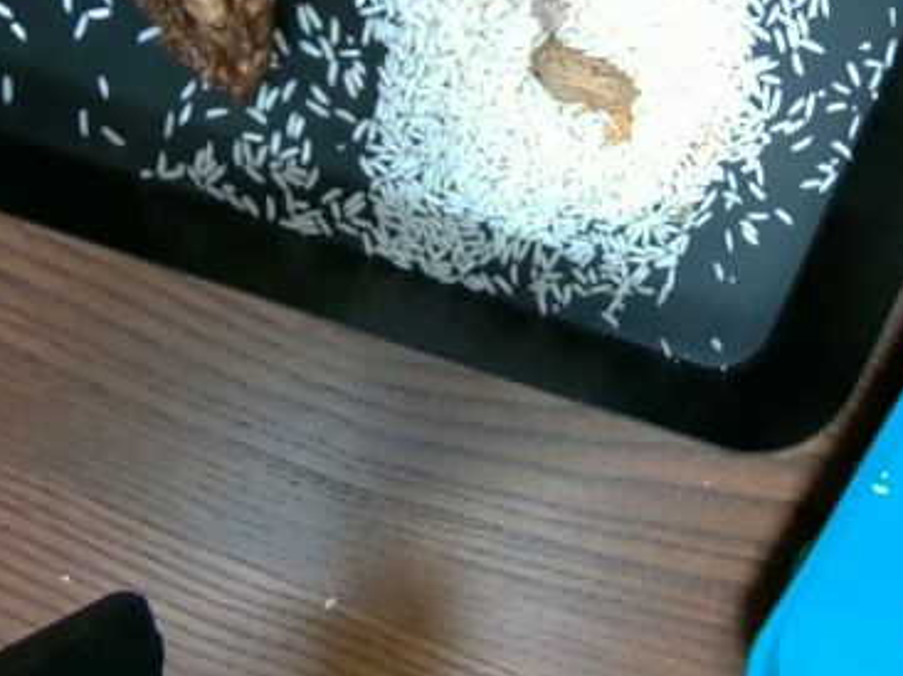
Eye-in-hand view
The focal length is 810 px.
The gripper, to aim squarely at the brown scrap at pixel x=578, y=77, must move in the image up.
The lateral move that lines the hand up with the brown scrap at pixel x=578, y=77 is 0.009 m to the right.
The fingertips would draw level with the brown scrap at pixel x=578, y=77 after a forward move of 0.146 m.
